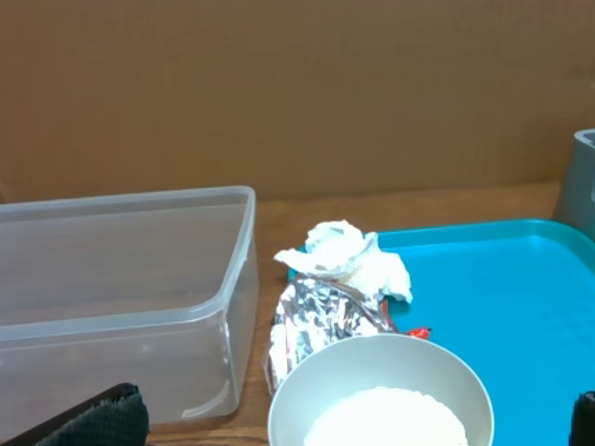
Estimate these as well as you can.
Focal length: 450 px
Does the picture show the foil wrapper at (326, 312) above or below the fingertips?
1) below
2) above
2
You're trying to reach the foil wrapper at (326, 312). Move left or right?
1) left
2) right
1
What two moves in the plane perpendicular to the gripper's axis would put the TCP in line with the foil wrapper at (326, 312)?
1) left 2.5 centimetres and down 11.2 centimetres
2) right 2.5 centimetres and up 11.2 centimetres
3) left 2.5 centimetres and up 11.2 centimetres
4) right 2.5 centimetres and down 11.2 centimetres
1
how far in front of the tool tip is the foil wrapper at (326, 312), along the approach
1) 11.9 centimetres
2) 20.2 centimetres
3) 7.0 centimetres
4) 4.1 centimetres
2
